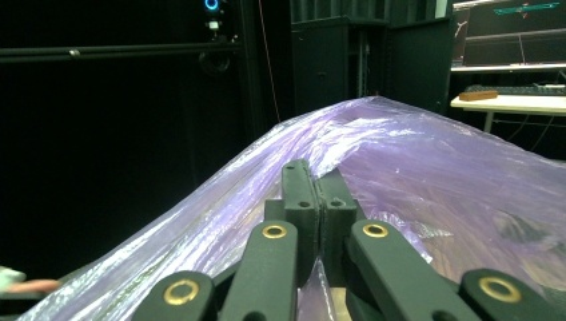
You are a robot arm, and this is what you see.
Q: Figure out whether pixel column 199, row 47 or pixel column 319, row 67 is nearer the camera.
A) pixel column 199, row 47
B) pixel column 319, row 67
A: A
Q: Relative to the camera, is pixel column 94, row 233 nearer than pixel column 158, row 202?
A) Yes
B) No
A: A
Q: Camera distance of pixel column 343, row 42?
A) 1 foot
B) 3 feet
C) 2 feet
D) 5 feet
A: D
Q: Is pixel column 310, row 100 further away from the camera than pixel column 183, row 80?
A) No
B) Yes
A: B
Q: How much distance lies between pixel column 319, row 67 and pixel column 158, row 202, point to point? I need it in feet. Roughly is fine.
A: 3 feet
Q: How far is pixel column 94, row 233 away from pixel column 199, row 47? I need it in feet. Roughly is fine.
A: 3 feet
